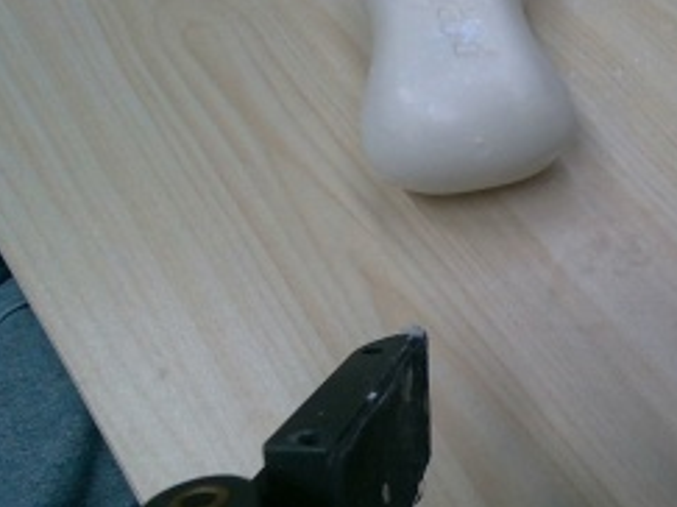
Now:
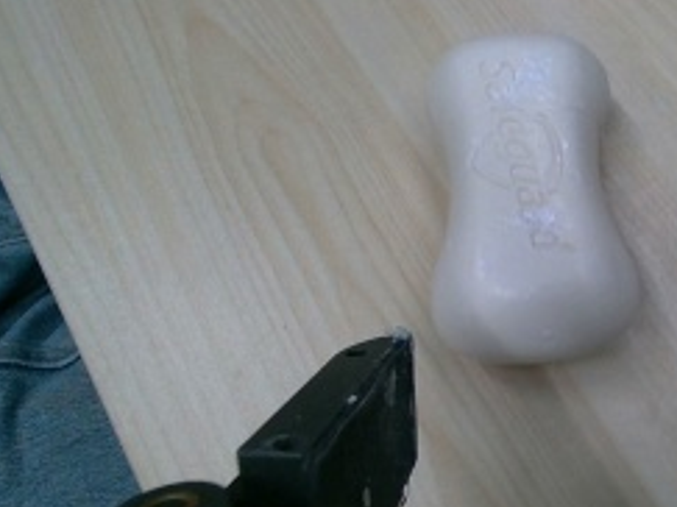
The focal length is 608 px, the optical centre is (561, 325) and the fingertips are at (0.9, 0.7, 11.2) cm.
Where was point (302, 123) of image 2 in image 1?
[224, 15]
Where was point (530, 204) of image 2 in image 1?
[451, 21]
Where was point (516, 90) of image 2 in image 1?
out of view
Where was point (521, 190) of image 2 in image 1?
[441, 9]
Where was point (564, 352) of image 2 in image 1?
[498, 167]
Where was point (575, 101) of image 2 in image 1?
out of view
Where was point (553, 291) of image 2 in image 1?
[479, 95]
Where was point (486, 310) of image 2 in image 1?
[413, 125]
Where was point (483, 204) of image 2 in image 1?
[403, 25]
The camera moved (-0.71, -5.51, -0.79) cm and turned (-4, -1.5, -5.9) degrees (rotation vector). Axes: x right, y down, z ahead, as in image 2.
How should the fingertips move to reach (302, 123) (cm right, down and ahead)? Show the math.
Match in image 1: (224, 15)
Lens distortion: small
Without the rotation = (224, 15) rotated by (4, 1.5, 5.9) degrees = (268, -69)
Shift in y = -69 − 123 = -192 px
Pixels from centre = -69 − 325 = -394 px
Depth = (focal length × move down − pixels from centre × move ahead) ÷ shift = (608 × (-5.51) − (-394) × (-0.79)) ÷ (-192) = (-3350.08 − 311.26) ÷ (-192) = -3661.34 ÷ (-192) = 19.1 cm
Right of the camera = (x − centre x) × depth ÷ focal length = (302 − 561) × 19.1 ÷ 608 = -8.1 cm
Down from the camera = (y − centre y) × depth ÷ focal length = (123 − 325) × 19.1 ÷ 608 = -6.3 cm
Offset = (right, down, depth) − fingertips = (-8.1, -6.3, 19.1) − (0.9, 0.7, 11.2) = (-9.0, -7.0, 7.9) cm
Between the fingers? no
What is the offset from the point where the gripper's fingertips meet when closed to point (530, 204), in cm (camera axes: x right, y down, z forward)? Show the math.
Match in image 1: (451, 21)
Lens distortion: small
Without the rotation = (451, 21) rotated by (4, 1.5, 5.9) degrees = (498, -42)
Shift in y = -42 − 204 = -246 px
Pixels from centre = -42 − 325 = -367 px
Depth = (focal length × move down − pixels from centre × move ahead) ÷ shift = (608 × (-5.51) − (-367) × (-0.79)) ÷ (-246) = (-3350.08 − 289.93) ÷ (-246) = -3640.01 ÷ (-246) = 14.8 cm
Right of the camera = (x − centre x) × depth ÷ focal length = (530 − 561) × 14.8 ÷ 608 = -0.8 cm
Down from the camera = (y − centre y) × depth ÷ focal length = (204 − 325) × 14.8 ÷ 608 = -2.9 cm
Offset = (right, down, depth) − fingertips = (-0.8, -2.9, 14.8) − (0.9, 0.7, 11.2) = (-1.7, -3.6, 3.6) cm
Between the fingers? no
